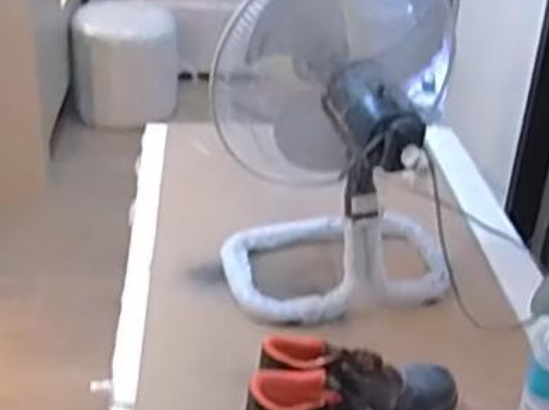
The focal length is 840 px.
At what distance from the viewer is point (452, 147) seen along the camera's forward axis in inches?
73.52

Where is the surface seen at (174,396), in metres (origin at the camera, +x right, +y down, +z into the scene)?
(-0.136, 0.264, 1.195)

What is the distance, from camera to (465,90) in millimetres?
2744

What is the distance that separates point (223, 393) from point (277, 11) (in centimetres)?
56.5

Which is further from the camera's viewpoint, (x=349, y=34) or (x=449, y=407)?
(x=349, y=34)

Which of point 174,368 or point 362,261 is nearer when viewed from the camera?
point 174,368

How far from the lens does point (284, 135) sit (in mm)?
1445

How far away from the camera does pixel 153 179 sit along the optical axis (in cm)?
175.9

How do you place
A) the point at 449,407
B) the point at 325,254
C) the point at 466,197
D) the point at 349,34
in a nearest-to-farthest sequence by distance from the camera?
1. the point at 449,407
2. the point at 349,34
3. the point at 325,254
4. the point at 466,197

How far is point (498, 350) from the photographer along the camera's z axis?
135.3cm

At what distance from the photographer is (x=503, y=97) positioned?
2.503 metres

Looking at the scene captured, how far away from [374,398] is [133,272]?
0.540 meters

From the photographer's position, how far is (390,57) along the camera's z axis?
1.390 metres

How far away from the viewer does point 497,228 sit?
1641mm

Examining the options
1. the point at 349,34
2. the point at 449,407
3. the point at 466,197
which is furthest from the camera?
the point at 466,197

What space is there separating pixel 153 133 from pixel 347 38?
707mm

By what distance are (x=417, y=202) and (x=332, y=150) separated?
0.990 feet

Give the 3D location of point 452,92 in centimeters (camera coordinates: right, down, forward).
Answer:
(61.2, -38.8, 281.9)

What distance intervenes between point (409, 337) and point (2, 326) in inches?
59.89

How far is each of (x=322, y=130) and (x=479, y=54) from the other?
143.1 centimetres

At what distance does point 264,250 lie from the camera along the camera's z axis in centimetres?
150.1

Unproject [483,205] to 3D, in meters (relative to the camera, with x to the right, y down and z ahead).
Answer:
(0.434, -0.001, 1.713)

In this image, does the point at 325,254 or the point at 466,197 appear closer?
the point at 325,254
